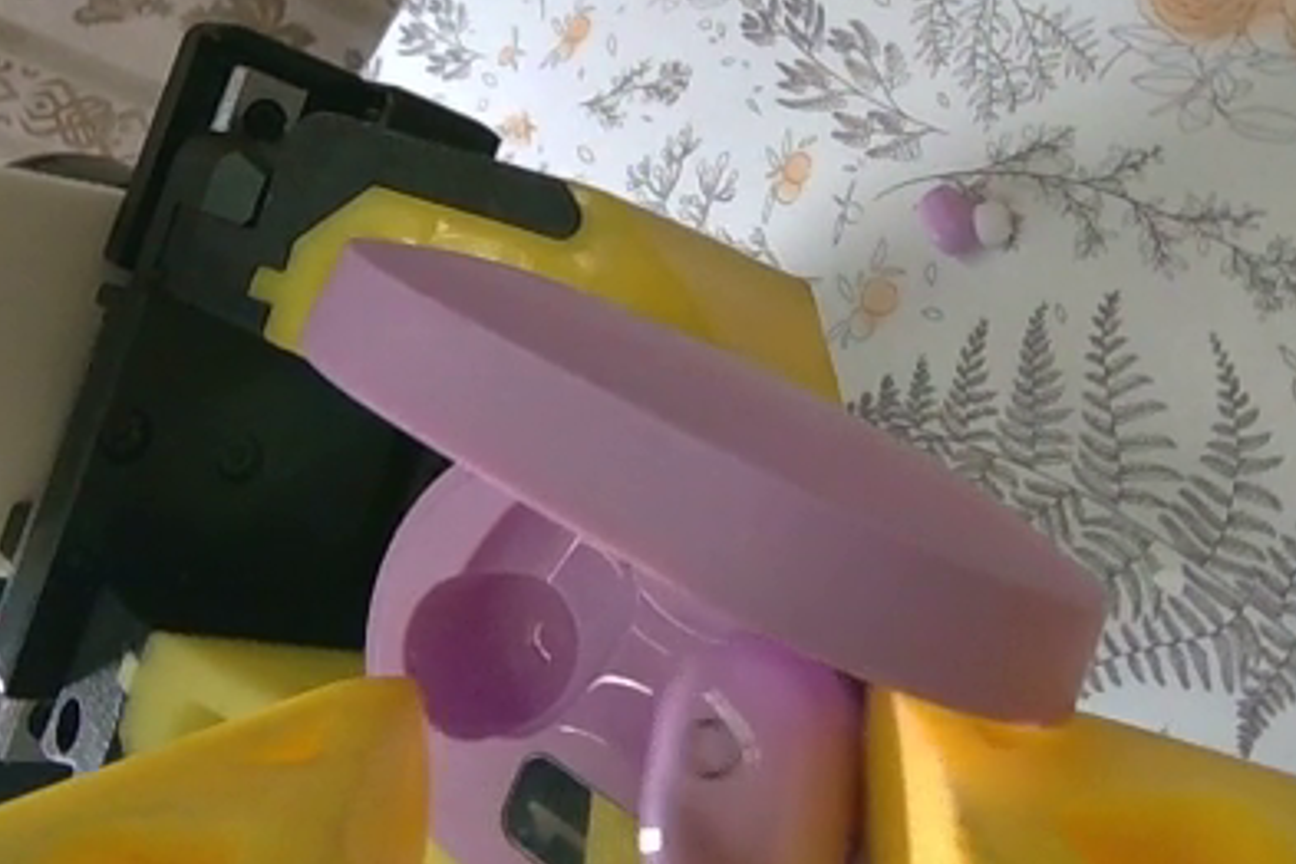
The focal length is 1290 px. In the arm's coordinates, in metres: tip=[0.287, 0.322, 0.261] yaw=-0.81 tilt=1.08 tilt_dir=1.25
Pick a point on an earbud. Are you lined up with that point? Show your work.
Earbud: at (743, 789)
Where the gripper would land if lowered straight down: (679, 736)
Offset right in the picture ~ 0.004 m
Offset up in the picture ~ -0.004 m
Picture right, in the arm's axes = (cos(yaw), sin(yaw)) = (cos(-0.81), sin(-0.81)) = (0.689, -0.724)
Picture up, in the arm's axes = (-sin(yaw), cos(yaw)) = (0.724, 0.689)
Move = offset right * picture right + offset up * picture up = 0.004 * (0.689, -0.724) + (-0.004) * (0.724, 0.689) = (0.000, -0.006) m
New position = tip + move = (0.287, 0.322) + (0.000, -0.006) = (0.287, 0.316) m
Length of the move = sqrt(0.000**2 + (-0.006)**2) = 0.006 m
Lined up (within 0.02 m)? 0.006 < 0.02, so yes
